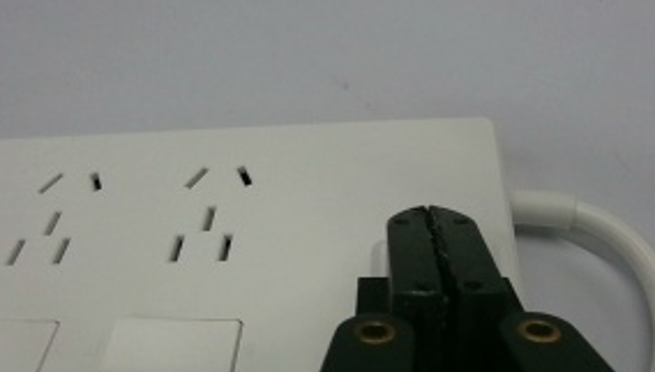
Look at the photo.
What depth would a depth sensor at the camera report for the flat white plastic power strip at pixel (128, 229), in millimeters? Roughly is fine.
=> 136
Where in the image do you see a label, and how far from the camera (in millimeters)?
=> can't see any label
